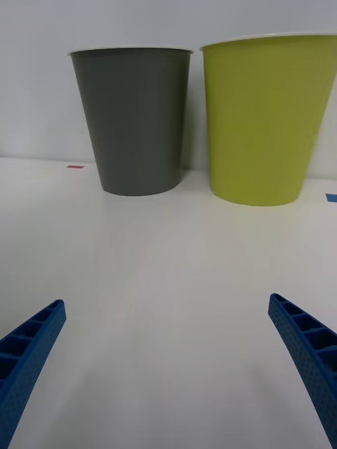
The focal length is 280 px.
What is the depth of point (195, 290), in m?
0.273
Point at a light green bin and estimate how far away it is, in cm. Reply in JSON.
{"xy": [262, 118], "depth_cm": 37.9}
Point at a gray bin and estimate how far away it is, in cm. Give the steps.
Pixel: (133, 118)
Edge pixels: (131, 48), (131, 196)
Apparent span = 196 - 48 = 148 px
Real span: about 23.0 cm
Distance = focal length * real span / apparent span = 280 * 23.0 / 148 = 43.5 cm
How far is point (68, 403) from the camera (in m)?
0.179
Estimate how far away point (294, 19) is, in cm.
45.6
